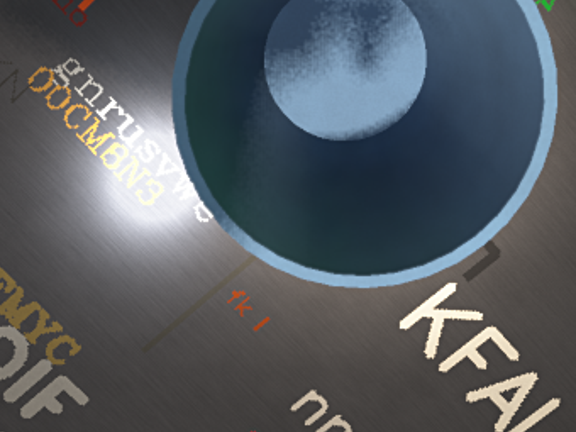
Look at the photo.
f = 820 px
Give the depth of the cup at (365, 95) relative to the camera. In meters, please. 0.283 m
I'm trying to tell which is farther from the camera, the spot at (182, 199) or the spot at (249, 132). the spot at (182, 199)
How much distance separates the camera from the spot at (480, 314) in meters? 0.310 m
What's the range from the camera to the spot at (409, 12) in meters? 0.275 m
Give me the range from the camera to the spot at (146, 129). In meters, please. 0.293 m
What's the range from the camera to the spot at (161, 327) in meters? 0.315 m
